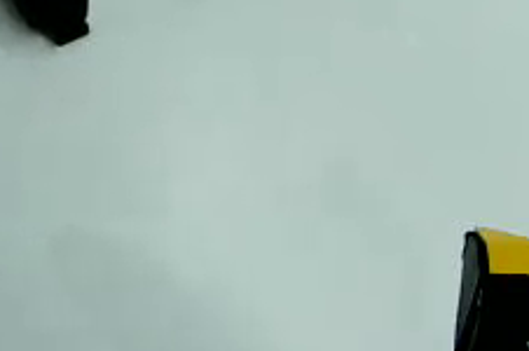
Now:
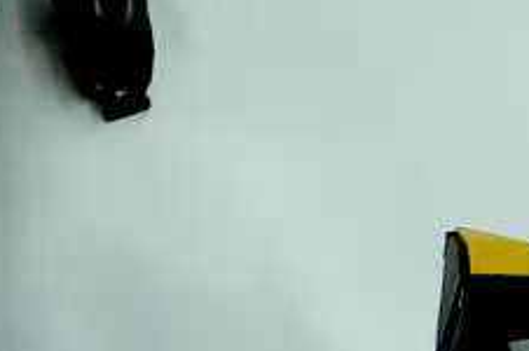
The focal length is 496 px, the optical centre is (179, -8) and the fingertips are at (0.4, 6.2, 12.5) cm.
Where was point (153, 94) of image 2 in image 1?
[91, 22]
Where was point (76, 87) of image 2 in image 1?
[30, 27]
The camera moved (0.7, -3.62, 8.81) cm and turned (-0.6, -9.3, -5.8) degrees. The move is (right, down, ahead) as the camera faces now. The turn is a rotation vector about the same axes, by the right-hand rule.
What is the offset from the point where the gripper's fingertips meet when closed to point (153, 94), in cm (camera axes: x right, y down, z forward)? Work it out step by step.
In image 1: (91, 22)
Lens distortion: small
Without the rotation = (91, 22) rotated by (0.6, 9.3, 5.8) degrees = (170, 11)
Shift in y = 11 − 94 = -83 px
Pixels from centre = 11 − (-8) = 19 px
Depth = (focal length × move down − pixels from centre × move ahead) / shift = (496 × (-3.62) − 19 × 8.81) / (-83) = (-1795.52 − 167.39) / (-83) = -1962.91 / (-83) = 23.6 cm
Right of the camera = (x − centre x) × depth / focal length = (153 − 179) × 23.6 / 496 = -1.2 cm
Down from the camera = (y − centre y) × depth / focal length = (94 − (-8)) × 23.6 / 496 = 4.9 cm
From the fingertips = (right, down, depth) − fingertips = (-1.2, 4.9, 23.6) − (0.4, 6.2, 12.5) = (-1.6, -1.3, 11.1) cm
Would the fingertips close on that exact spot? no
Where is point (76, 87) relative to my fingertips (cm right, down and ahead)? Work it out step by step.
In image 1: (30, 27)
Lens distortion: small
Without the rotation = (30, 27) rotated by (0.6, 9.3, 5.8) degrees = (112, 10)
Shift in y = 10 − 87 = -77 px
Pixels from centre = 10 − (-8) = 18 px
Depth = (focal length × move down − pixels from centre × move ahead) / shift = (496 × (-3.62) − 18 × 8.81) / (-77) = (-1795.52 − 158.58) / (-77) = -1954.1 / (-77) = 25.4 cm
Right of the camera ≈ -5.4 cm
Down from the camera ≈ 5.0 cm
From the fingertips = (right, down, depth) − fingertips = (-5.4, 5.0, 25.4) − (0.4, 6.2, 12.5) = (-5.8, -1.2, 12.9) cm
Would the fingertips close on that exact spot? no
